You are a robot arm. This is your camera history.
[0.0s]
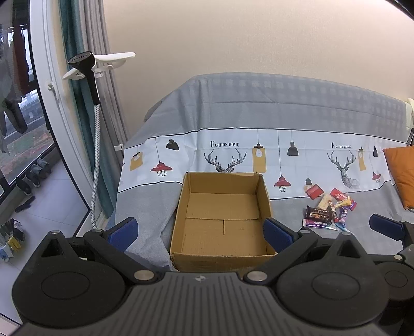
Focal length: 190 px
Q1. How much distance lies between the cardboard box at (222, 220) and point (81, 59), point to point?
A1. 82.7 cm

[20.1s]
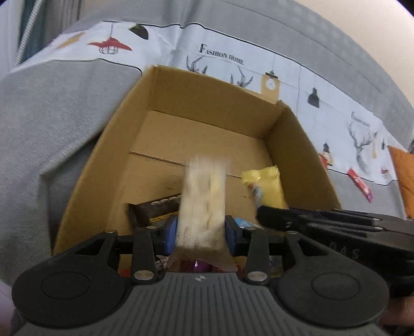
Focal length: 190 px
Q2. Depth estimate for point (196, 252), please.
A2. 12.5 cm

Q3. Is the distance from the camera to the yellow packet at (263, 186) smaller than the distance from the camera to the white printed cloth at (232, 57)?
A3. yep

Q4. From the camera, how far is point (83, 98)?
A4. 15.3 cm

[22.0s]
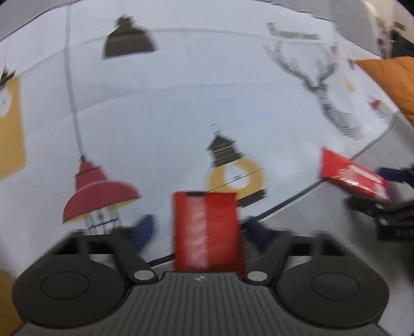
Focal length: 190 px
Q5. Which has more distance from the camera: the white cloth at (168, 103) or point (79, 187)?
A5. the white cloth at (168, 103)

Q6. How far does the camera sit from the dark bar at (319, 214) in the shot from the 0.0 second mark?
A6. 64.9 cm

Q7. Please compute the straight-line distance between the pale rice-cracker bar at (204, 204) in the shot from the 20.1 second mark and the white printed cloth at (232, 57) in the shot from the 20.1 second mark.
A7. 46.3 cm

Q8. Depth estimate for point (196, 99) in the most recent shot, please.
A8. 19.0 cm

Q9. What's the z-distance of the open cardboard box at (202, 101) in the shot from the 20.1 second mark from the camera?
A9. 36.0 cm

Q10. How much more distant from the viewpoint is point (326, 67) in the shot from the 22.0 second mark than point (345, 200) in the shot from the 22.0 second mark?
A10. 10.8 cm

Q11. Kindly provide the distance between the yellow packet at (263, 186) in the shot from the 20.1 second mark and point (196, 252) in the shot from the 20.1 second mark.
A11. 10.0 cm

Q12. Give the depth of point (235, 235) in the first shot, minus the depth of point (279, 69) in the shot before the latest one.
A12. 13.8 cm

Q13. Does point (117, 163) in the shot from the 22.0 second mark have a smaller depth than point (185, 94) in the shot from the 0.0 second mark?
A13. yep

